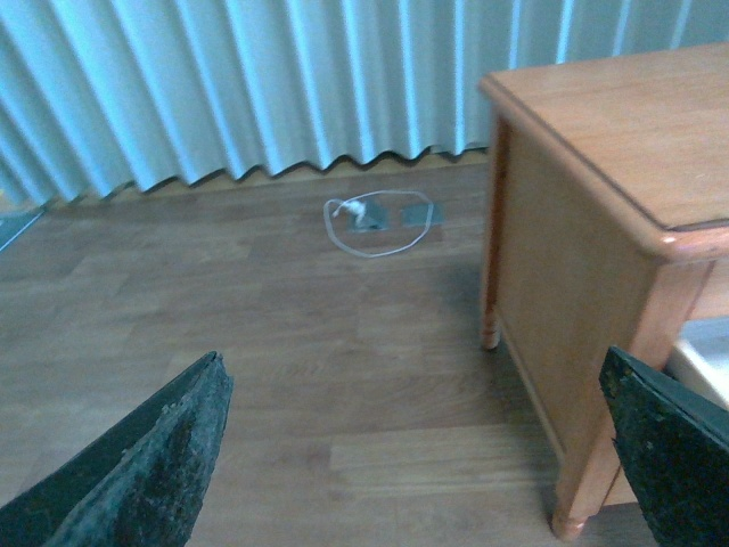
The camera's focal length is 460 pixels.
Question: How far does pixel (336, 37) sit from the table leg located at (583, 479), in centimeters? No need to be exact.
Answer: ~141 centimeters

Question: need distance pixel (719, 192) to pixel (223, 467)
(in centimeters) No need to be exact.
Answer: Roughly 79 centimeters in a straight line.

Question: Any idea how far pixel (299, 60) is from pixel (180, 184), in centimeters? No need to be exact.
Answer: I'd say 72 centimeters.

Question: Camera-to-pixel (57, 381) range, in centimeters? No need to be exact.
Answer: It's about 101 centimeters away.

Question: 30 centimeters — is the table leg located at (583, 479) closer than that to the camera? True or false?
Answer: False

